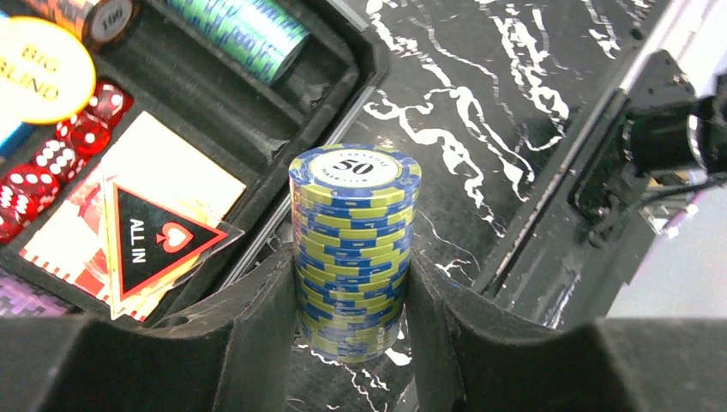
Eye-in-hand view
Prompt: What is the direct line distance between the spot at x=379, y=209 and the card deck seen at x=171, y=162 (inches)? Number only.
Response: 5.7

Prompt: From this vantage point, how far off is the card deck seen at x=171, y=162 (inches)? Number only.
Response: 7.7

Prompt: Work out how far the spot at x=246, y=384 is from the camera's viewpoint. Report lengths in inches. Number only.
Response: 3.0

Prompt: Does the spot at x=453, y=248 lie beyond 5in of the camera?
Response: yes

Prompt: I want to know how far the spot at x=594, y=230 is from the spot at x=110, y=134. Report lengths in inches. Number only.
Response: 15.1

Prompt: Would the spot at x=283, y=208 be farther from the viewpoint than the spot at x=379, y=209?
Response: yes

